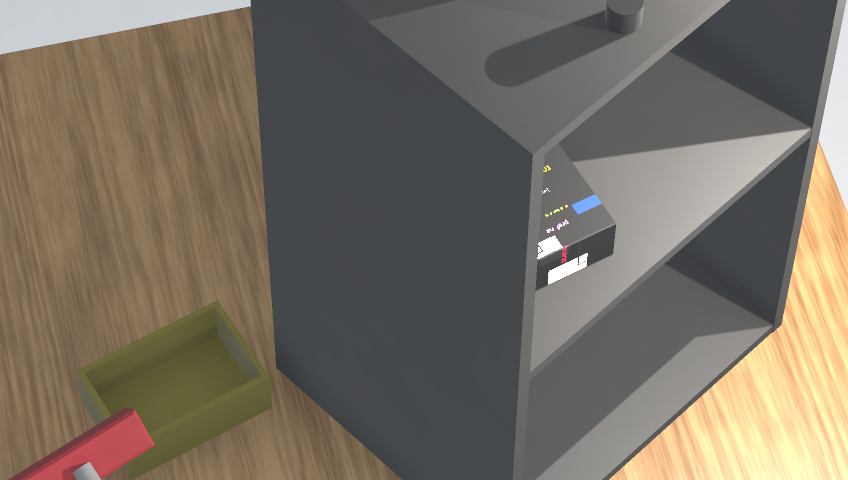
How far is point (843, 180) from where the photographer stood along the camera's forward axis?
3331 mm

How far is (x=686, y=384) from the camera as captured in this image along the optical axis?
7.053 ft

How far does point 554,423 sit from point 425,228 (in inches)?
13.93

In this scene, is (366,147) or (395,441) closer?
(366,147)

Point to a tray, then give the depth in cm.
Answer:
[179,384], 215.6 cm

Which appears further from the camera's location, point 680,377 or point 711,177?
point 680,377

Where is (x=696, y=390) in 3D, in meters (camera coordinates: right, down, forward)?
(0.199, 0.110, 2.147)

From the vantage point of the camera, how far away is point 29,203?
2248 mm

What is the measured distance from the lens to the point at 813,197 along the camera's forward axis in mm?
2255

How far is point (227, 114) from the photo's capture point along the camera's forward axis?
229.6 cm

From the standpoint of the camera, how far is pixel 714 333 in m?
2.174

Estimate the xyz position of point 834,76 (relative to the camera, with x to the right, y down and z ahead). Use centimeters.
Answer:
(47.7, -19.0, 341.2)

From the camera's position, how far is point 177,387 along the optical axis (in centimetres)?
215.4

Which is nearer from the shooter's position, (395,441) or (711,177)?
(711,177)

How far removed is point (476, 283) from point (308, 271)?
0.728ft

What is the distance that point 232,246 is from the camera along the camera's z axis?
2.227 meters

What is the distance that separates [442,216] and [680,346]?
0.427m
